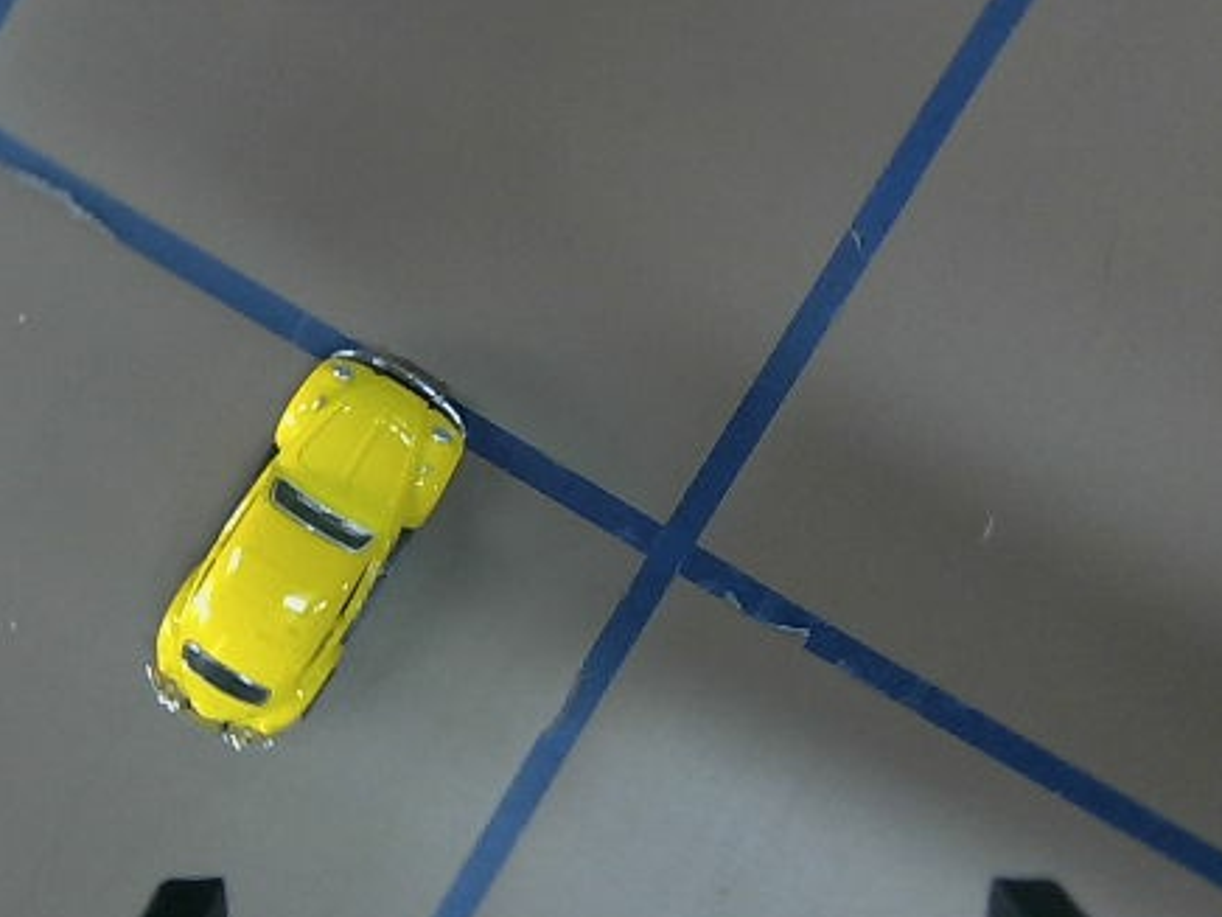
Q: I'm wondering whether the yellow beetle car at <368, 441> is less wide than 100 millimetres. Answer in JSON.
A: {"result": true}
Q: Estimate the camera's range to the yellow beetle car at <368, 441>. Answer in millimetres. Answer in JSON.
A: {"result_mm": 315}
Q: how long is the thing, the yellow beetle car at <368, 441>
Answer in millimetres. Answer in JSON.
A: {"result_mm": 106}
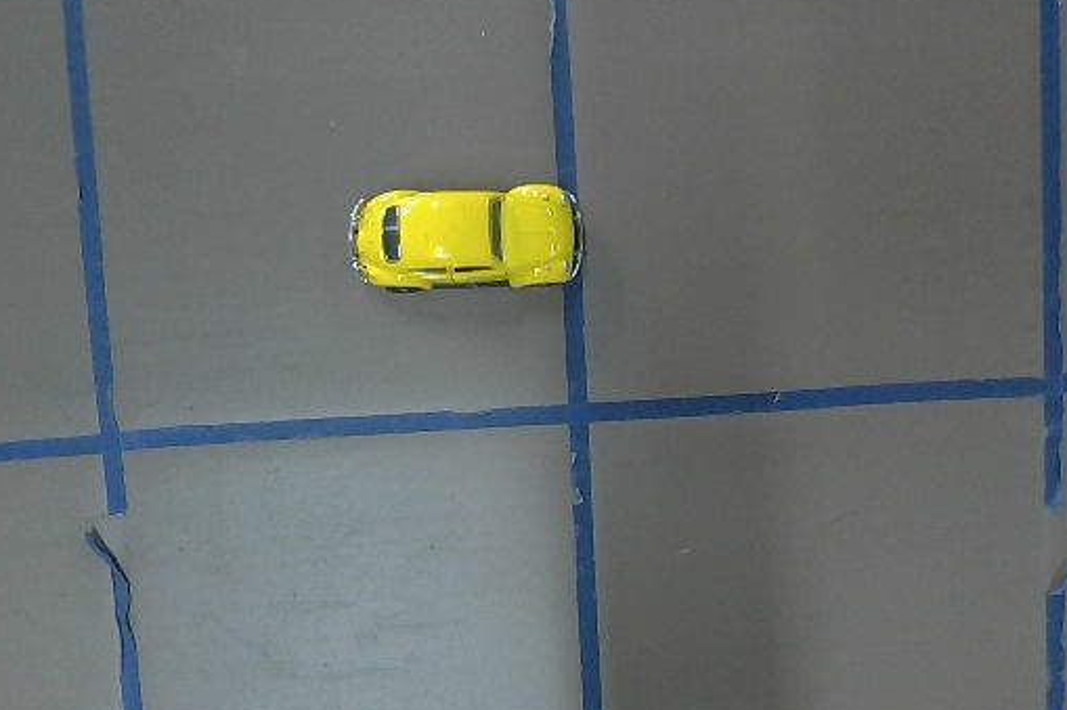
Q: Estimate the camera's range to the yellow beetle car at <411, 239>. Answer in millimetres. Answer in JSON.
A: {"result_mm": 450}
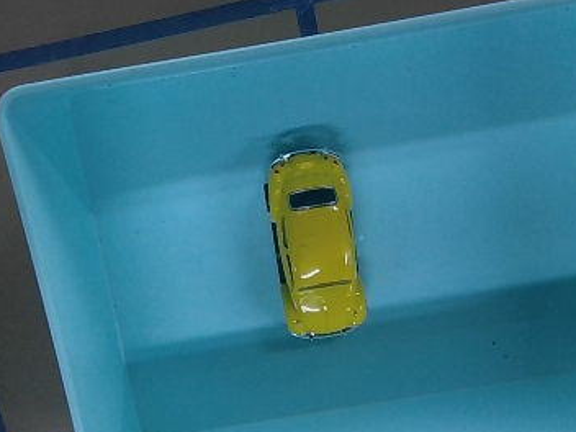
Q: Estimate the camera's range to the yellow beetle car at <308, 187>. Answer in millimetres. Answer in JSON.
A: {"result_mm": 414}
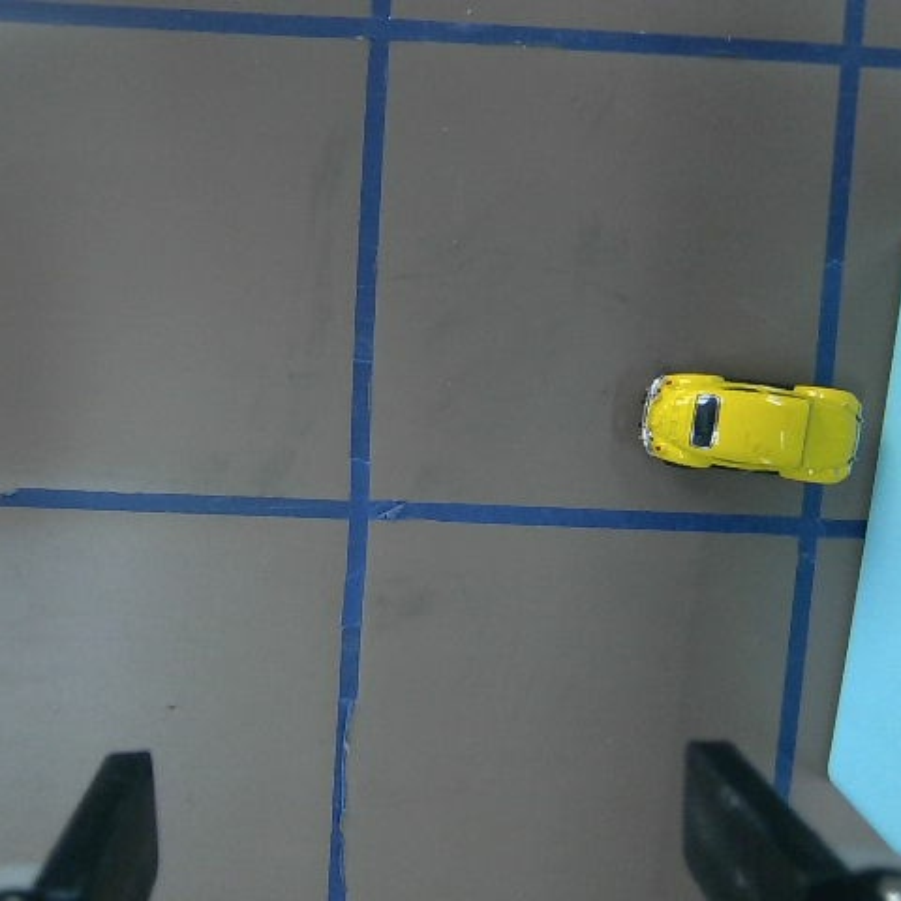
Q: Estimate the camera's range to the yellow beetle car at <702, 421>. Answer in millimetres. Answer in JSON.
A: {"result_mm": 419}
